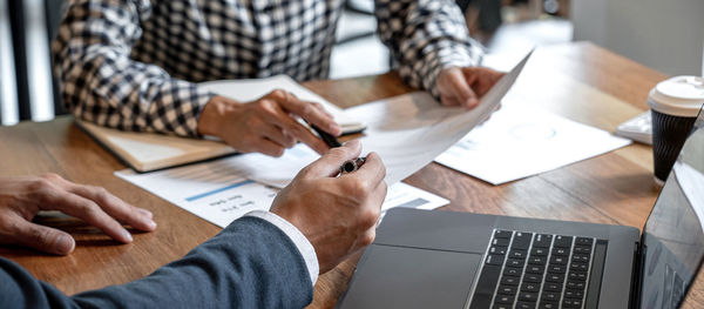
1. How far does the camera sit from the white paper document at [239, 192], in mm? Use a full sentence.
Measured from the camera, the white paper document at [239, 192] is 981 mm away.
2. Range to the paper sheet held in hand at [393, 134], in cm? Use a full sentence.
Relative to the camera, the paper sheet held in hand at [393, 134] sits at a depth of 109.5 cm.
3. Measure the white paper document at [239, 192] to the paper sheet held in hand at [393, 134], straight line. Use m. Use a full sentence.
The vector from the white paper document at [239, 192] to the paper sheet held in hand at [393, 134] has a length of 0.184 m.
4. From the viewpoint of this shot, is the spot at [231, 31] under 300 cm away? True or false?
true
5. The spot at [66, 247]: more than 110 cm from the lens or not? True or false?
false
